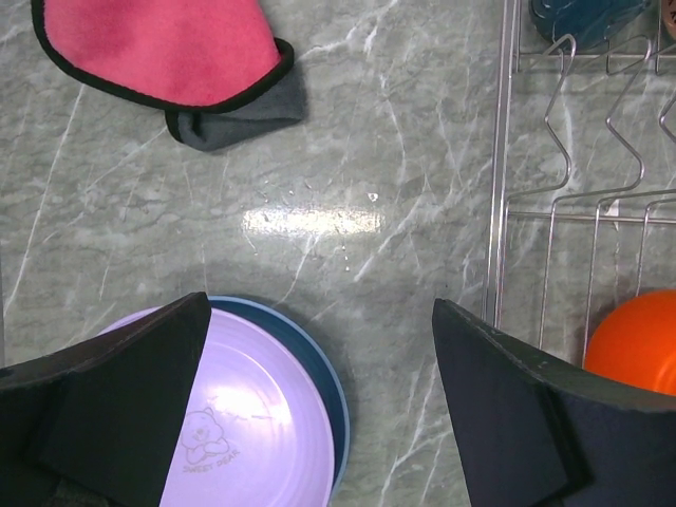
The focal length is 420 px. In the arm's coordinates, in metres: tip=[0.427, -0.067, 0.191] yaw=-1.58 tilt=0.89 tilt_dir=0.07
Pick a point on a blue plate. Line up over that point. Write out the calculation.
Blue plate: at (311, 353)
Where the gripper would land: (350, 279)
Gap right in the picture ≈ -0.027 m
Gap up in the picture ≈ -0.053 m
Picture right, in the arm's axes = (cos(yaw), sin(yaw)) = (cos(-1.58), sin(-1.58)) = (-0.009, -1.000)
Picture up, in the arm's axes = (-sin(yaw), cos(yaw)) = (1.000, -0.009)
Move = gap right * picture right + gap up * picture up = -0.027 * (-0.009, -1.000) + (-0.053) * (1.000, -0.009) = (-0.053, 0.027) m
Target = tip + move = (0.427, -0.067) + (-0.053, 0.027) = (0.374, -0.040) m
Length of the move = sqrt((-0.053)^2 + 0.027^2) = 0.059 m
Already lined up (within 0.02 m)? 0.059 >= 0.02, so no
